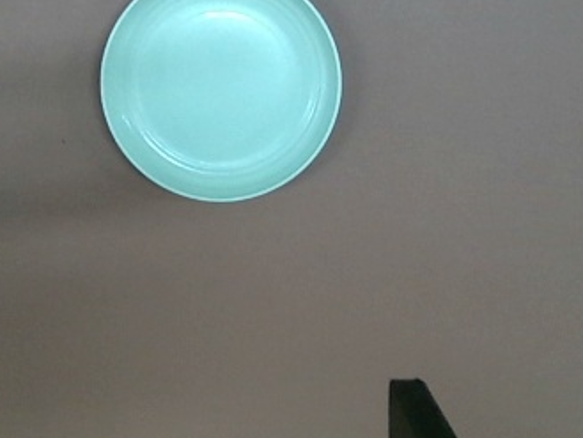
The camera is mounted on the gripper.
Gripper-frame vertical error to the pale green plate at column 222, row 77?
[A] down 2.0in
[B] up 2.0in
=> B
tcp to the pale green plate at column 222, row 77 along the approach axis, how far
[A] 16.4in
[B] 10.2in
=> A
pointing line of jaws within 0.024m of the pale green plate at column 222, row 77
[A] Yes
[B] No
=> B
